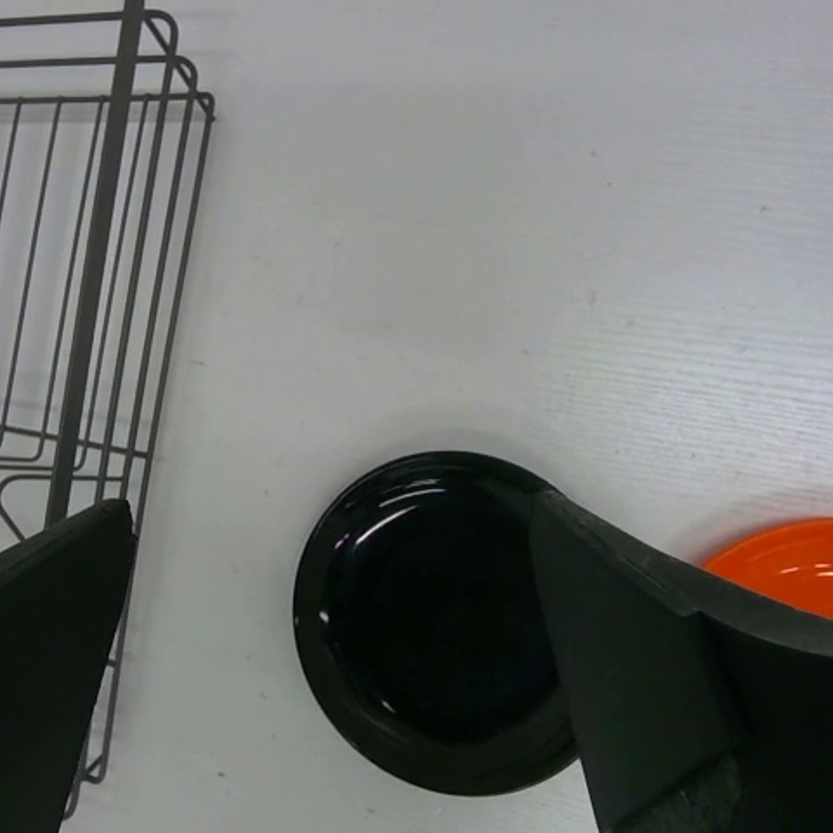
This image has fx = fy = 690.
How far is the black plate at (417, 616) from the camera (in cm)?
30.3
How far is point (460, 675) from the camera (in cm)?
30.7
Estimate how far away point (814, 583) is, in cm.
26.7
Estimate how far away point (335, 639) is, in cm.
32.1
